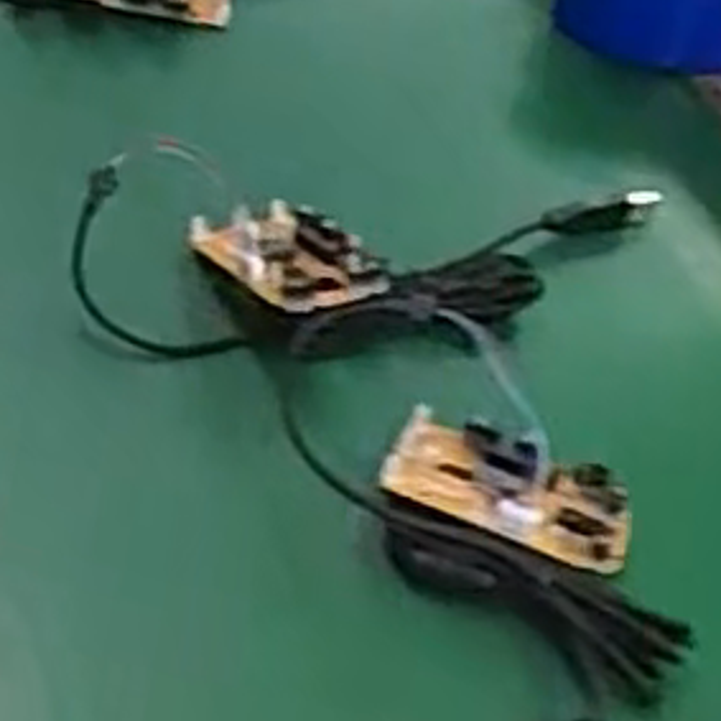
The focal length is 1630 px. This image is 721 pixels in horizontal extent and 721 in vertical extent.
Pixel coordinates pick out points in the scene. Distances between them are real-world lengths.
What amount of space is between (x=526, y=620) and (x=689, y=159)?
0.273 metres

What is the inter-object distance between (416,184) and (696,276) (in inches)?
4.95

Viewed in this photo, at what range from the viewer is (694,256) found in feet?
2.203

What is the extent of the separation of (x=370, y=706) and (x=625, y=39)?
0.347 m

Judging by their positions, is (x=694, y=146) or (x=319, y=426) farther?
(x=694, y=146)

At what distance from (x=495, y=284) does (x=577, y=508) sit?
103mm

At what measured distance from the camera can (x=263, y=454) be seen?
0.572m

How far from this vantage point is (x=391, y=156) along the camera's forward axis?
73.1 cm

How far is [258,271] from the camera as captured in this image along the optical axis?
0.593 meters

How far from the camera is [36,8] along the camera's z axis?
2.393 ft

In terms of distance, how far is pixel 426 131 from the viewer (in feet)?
2.435

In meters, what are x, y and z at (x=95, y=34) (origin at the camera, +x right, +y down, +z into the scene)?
(-0.120, -0.148, 0.727)

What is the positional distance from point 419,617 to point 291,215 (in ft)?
0.564

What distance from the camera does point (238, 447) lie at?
0.577m

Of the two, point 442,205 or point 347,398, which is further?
point 442,205

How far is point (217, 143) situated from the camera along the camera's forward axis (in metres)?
0.736

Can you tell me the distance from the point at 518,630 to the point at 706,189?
9.84 inches

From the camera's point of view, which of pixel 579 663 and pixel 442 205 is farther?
pixel 442 205

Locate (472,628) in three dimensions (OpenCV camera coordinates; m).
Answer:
(0.035, 0.085, 0.547)

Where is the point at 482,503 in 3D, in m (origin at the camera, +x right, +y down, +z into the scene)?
(0.039, 0.046, 0.553)

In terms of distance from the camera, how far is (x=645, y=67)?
29.44 inches
